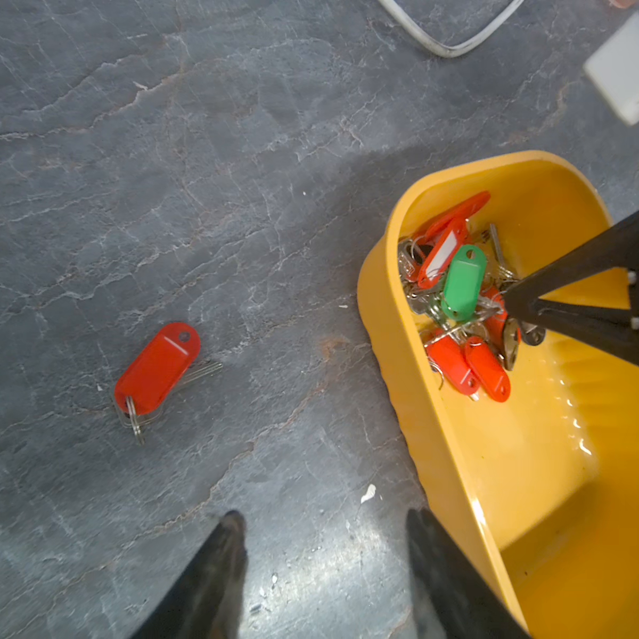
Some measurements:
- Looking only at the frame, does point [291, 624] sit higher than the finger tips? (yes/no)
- No.
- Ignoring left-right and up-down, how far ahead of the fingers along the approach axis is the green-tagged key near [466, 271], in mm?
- That'd be 165 millimeters.
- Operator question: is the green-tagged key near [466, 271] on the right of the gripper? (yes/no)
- Yes.
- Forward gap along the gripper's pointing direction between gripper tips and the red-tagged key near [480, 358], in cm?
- I'd say 14.2 centimeters.
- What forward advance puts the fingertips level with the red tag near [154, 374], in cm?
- 8.7 centimeters more.
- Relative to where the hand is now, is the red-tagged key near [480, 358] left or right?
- Right!
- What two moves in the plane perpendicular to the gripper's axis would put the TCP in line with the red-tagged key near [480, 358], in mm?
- Move the gripper 103 millimeters right and 40 millimeters down.
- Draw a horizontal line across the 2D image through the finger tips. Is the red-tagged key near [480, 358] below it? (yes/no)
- No.
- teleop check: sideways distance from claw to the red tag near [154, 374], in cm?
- Estimate: 8.6 centimeters left.
